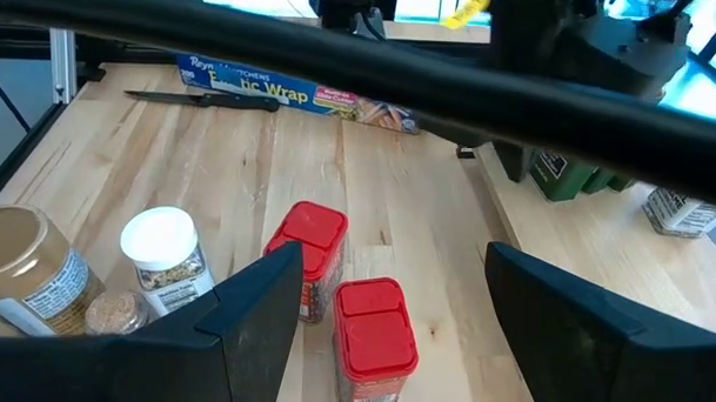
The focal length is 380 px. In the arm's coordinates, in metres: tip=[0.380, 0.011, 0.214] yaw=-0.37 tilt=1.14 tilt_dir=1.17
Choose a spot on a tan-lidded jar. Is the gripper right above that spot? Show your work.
Tan-lidded jar: pixel (39, 283)
Going straight down, the gripper lands: below the image
Gap right in the image ≈ -0.203 m
Gap up in the image ≈ 0.062 m
Image right, in the arm's axes = (cos(yaw), sin(yaw)) = (cos(-0.37), sin(-0.37)) = (0.932, -0.362)
Image up, in the arm's axes = (-sin(yaw), cos(yaw)) = (0.362, 0.932)
Move = gap right · image right + gap up · image up = -0.203 · (0.932, -0.362) + 0.062 · (0.362, 0.932) = (-0.167, 0.131) m
New position = tip + move = (0.380, 0.011) + (-0.167, 0.131) = (0.213, 0.142) m
Distance to move = √((-0.167)² + 0.131²) = 0.212 m
Lined up (within 0.02 m)? 0.212 ≥ 0.02, so no
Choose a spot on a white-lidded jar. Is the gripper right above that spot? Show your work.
White-lidded jar: pixel (159, 242)
Going straight down, the gripper lands: below the image
Gap right in the image ≈ -0.132 m
Gap up in the image ≈ 0.085 m
Image right, in the arm's axes = (cos(yaw), sin(yaw)) = (cos(-0.37), sin(-0.37)) = (0.932, -0.362)
Image up, in the arm's axes = (-sin(yaw), cos(yaw)) = (0.362, 0.932)
Move = gap right · image right + gap up · image up = -0.132 · (0.932, -0.362) + 0.085 · (0.362, 0.932) = (-0.092, 0.127) m
New position = tip + move = (0.380, 0.011) + (-0.092, 0.127) = (0.288, 0.138) m
Distance to move = √((-0.092)² + 0.127²) = 0.157 m
Lined up (within 0.02 m)? 0.157 ≥ 0.02, so no
